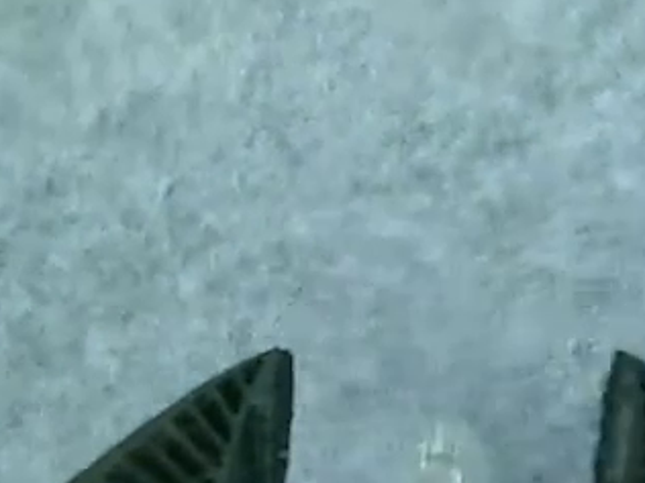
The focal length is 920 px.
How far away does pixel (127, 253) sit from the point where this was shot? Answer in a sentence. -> The range from the camera to pixel (127, 253) is 17.2 centimetres.
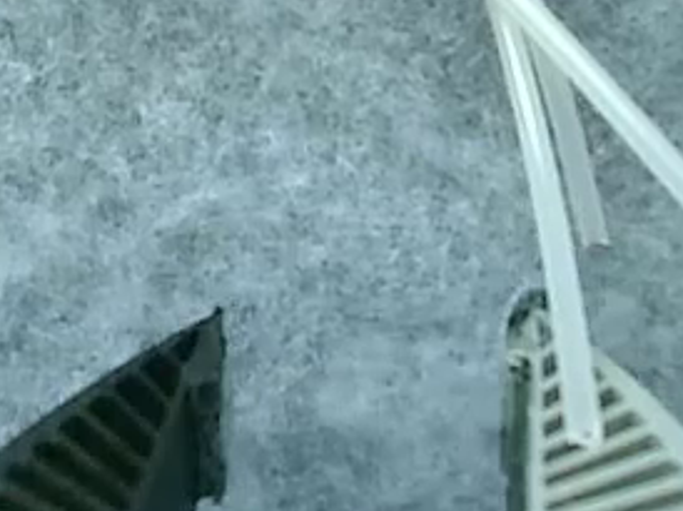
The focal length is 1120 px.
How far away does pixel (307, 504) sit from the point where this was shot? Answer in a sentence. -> The range from the camera to pixel (307, 504) is 13.9 centimetres.
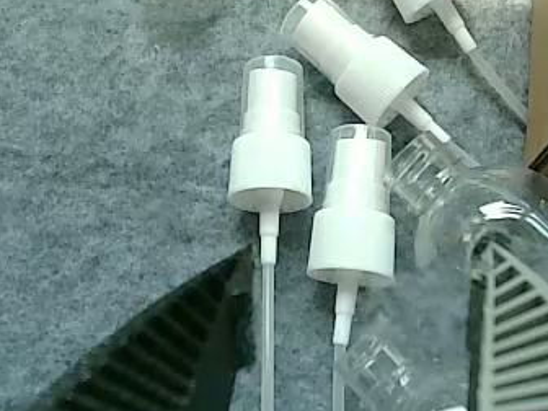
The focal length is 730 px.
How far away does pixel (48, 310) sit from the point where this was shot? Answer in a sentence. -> The range from the camera to pixel (48, 310) is 20.6 centimetres.
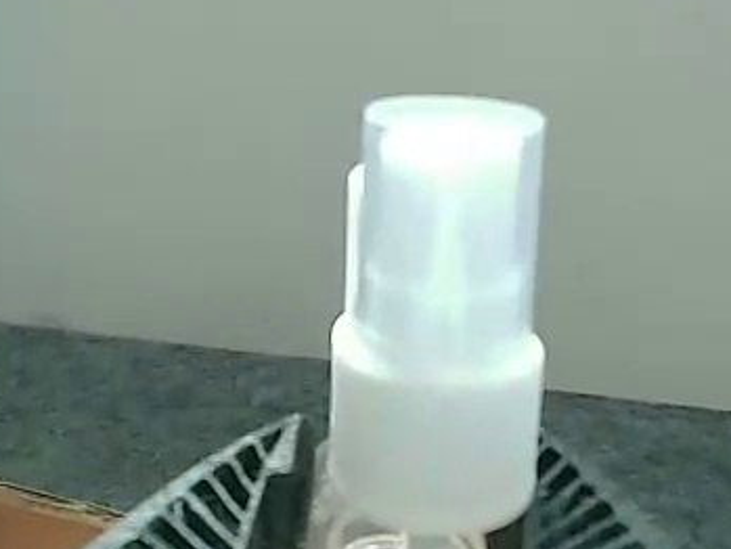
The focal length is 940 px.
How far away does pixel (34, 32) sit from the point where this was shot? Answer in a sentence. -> The range from the camera to pixel (34, 32) is 32.4 centimetres.
